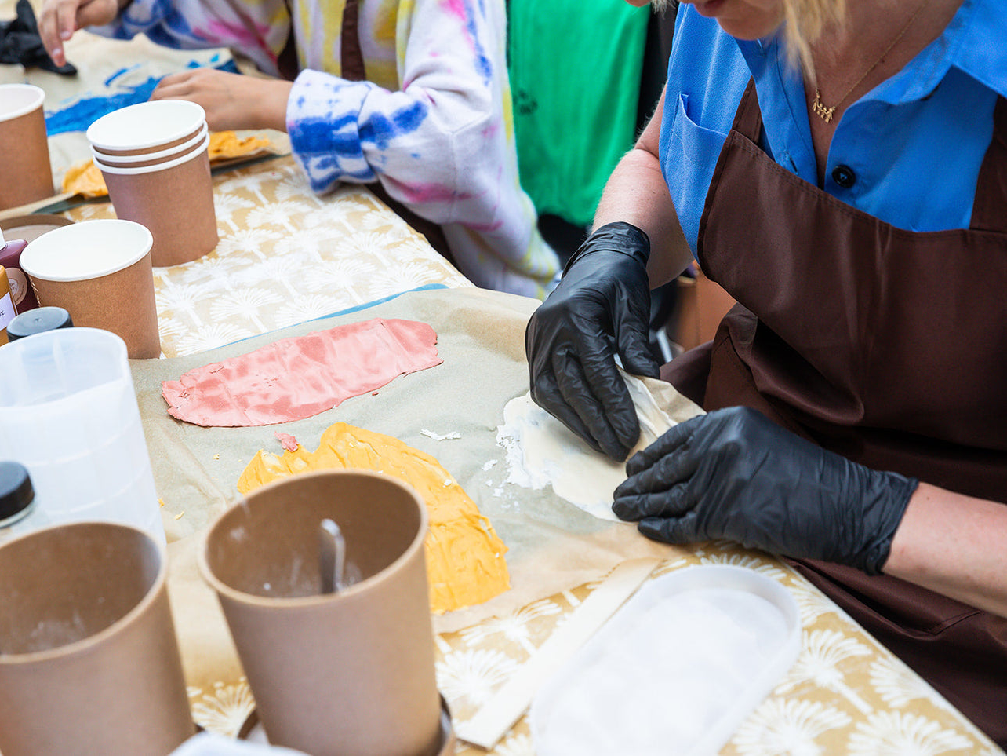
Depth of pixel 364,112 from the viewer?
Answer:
I'd say 1081 mm.
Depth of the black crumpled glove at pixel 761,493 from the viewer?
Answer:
I'd say 679 mm.
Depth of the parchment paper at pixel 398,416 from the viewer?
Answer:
I'd say 815 mm.
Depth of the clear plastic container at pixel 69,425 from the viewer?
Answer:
I'd say 630 mm.
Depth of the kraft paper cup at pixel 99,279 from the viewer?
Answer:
I'd say 812 mm.
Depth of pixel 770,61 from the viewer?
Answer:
I'd say 787 mm.
